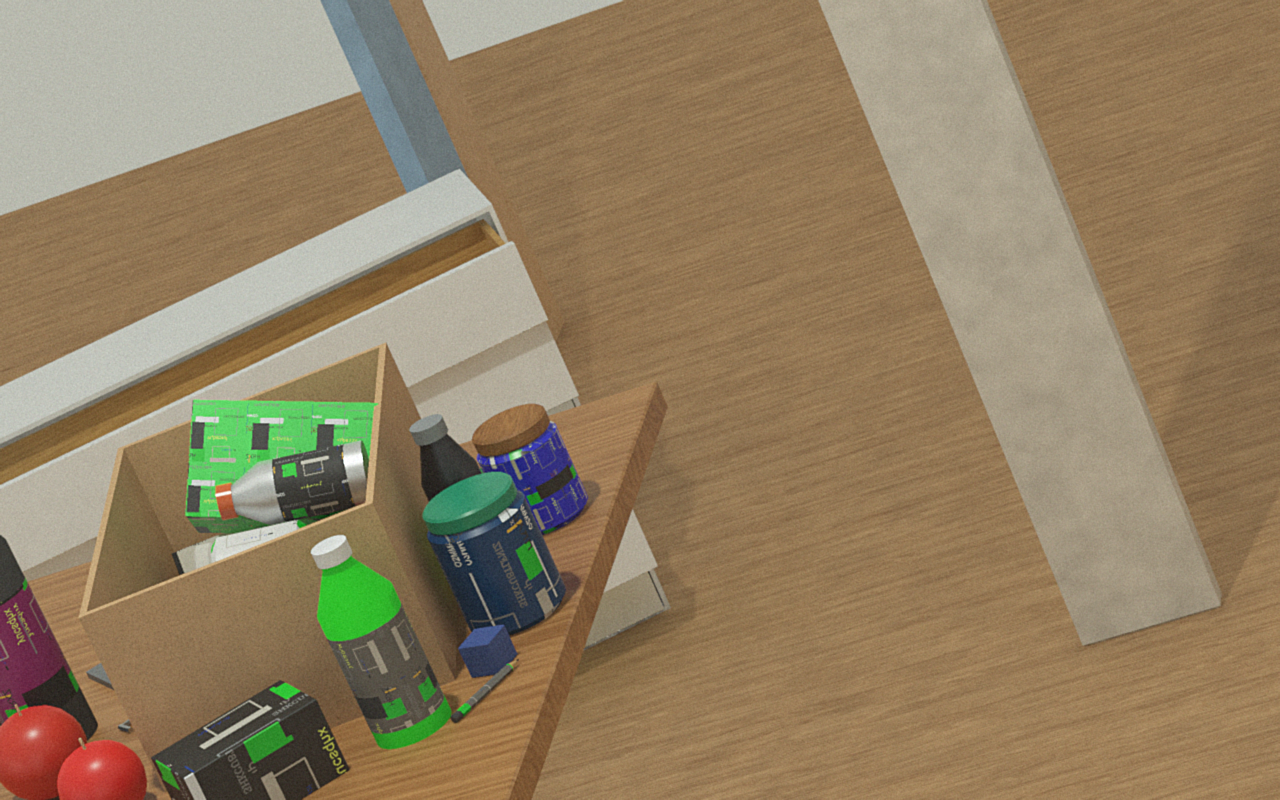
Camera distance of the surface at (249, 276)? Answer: approx. 18.7 ft
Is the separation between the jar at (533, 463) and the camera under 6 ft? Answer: nope
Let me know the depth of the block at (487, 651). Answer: approx. 12.1 ft
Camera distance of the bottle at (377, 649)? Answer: approx. 11.9 ft
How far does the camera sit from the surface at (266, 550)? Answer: approx. 12.1 ft
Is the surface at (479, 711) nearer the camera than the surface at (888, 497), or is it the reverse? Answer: the surface at (479, 711)
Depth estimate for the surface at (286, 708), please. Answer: approx. 11.9 ft
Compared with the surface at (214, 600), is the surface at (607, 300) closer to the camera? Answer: nope
